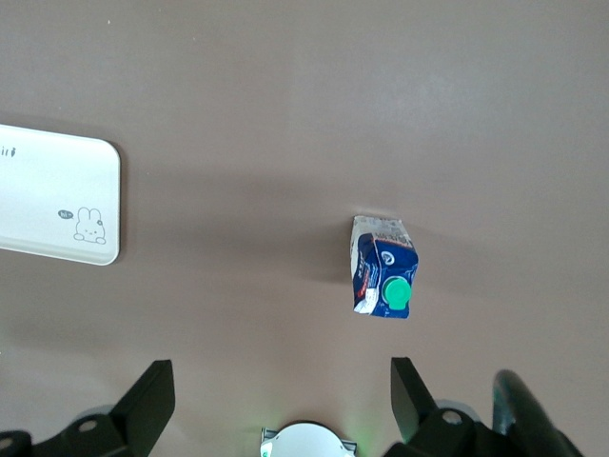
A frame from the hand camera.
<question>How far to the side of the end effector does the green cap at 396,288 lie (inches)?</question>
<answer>Estimate: 4.5 inches right.</answer>
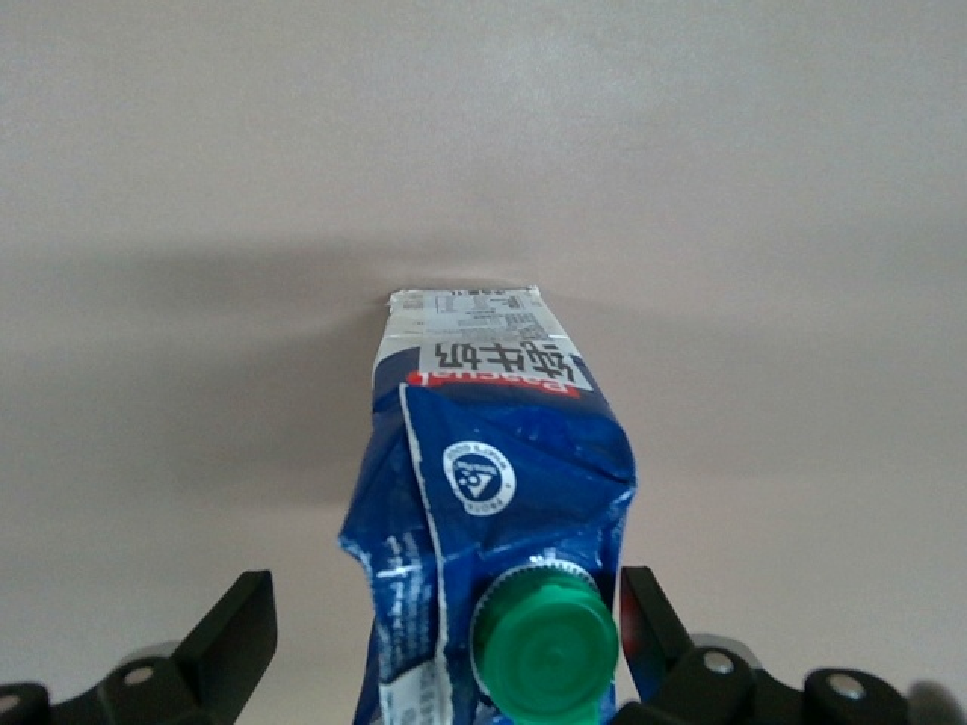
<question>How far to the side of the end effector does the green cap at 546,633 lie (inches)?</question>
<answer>Estimate: 0.9 inches right.</answer>
